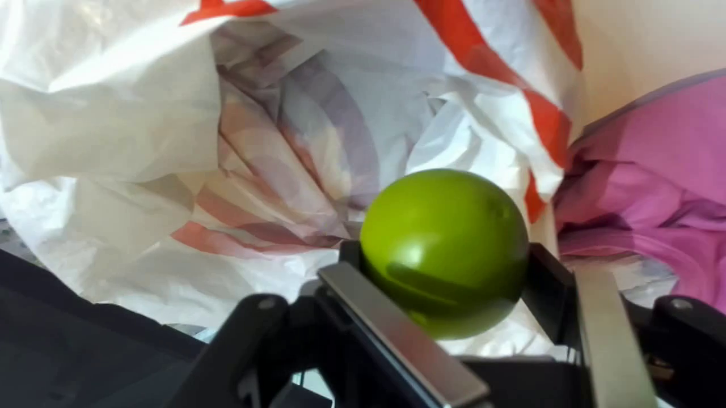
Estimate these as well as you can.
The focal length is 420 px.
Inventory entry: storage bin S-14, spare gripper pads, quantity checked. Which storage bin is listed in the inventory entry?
Bin S-14

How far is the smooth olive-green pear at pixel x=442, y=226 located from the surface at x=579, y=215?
0.213 meters.

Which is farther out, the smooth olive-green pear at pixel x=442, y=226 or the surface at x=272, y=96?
The surface at x=272, y=96.

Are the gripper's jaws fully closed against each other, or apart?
The jaws are apart, partly open around an object.

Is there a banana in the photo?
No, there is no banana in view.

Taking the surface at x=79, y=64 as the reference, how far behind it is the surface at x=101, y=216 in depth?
0.123 meters.

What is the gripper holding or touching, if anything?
A round, shiny green object

